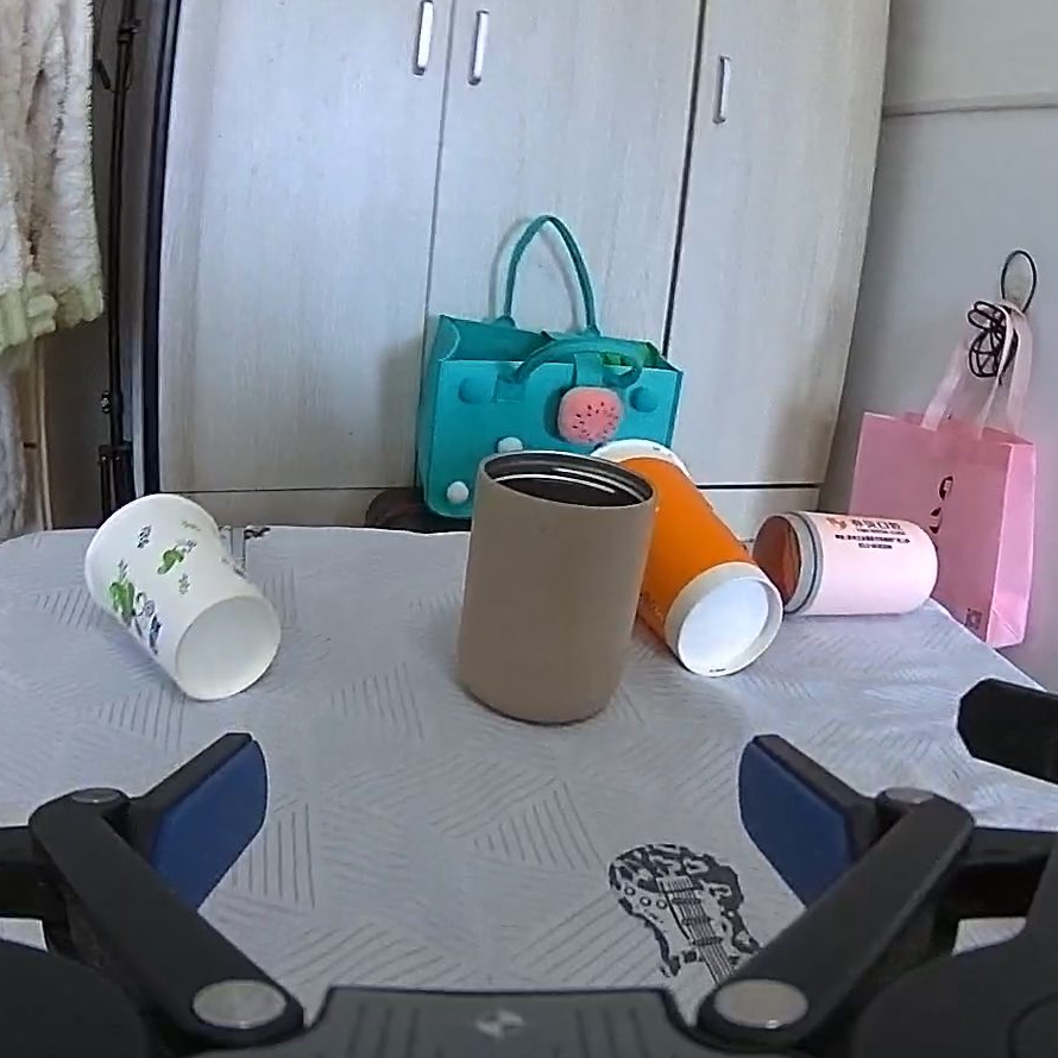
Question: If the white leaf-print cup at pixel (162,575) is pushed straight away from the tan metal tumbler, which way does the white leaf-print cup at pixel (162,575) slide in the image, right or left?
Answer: left

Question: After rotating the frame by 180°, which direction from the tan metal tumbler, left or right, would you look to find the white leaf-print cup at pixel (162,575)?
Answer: right

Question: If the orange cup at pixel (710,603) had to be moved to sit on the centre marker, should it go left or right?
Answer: left

